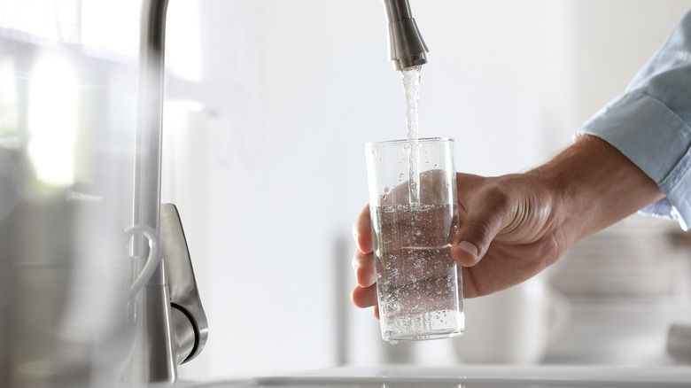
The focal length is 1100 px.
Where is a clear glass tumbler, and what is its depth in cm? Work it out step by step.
Position in the image: (415, 238)
Edge pixels: (409, 139), (422, 339)
Span in pixels = √((422 − 409)² + (339 − 139)²) = 200 px
Real span ≈ 14.7 cm
Depth = focal length × real span / span in pixels = 1100 × 14.7 / 200 = 80.8 cm
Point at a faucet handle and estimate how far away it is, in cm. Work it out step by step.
Position in the image: (182, 287)
Edge pixels: (167, 204), (192, 358)
Span in pixels = √((192 − 167)² + (358 − 204)²) = 156 px
Real span ≈ 10.8 cm
Depth = focal length × real span / span in pixels = 1100 × 10.8 / 156 = 76.2 cm
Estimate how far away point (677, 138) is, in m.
1.063
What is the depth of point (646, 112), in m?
1.070
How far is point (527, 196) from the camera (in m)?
0.994
